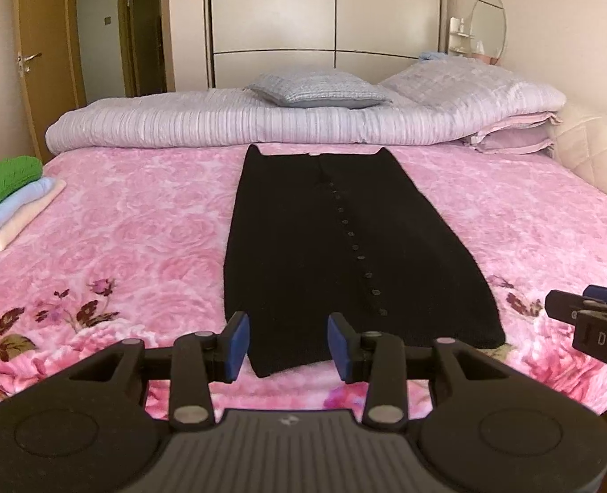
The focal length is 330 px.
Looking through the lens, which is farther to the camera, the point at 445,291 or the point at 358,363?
the point at 445,291

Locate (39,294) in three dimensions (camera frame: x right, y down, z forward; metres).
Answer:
(-0.407, 0.078, 0.391)

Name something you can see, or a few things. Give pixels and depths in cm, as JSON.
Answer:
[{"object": "black garment", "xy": [339, 244], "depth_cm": 52.0}, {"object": "bed", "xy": [125, 230], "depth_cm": 57.1}]

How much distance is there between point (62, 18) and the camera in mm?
1385

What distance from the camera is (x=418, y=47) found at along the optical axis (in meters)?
2.091

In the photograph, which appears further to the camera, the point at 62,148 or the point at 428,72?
the point at 428,72

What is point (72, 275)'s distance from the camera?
44.4 centimetres

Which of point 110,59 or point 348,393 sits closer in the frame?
point 348,393

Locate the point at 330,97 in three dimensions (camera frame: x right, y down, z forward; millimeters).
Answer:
(92, -479, 994)

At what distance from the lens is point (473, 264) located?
0.480 m

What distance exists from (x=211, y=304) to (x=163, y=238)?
20.9 cm

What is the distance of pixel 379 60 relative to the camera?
213.1 centimetres

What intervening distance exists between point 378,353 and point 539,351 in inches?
16.10

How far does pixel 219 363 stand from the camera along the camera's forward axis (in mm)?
90

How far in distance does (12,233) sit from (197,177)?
476 millimetres

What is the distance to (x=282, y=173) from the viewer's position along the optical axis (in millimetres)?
770

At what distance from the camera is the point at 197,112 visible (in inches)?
36.64

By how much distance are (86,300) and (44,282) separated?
0.373 ft
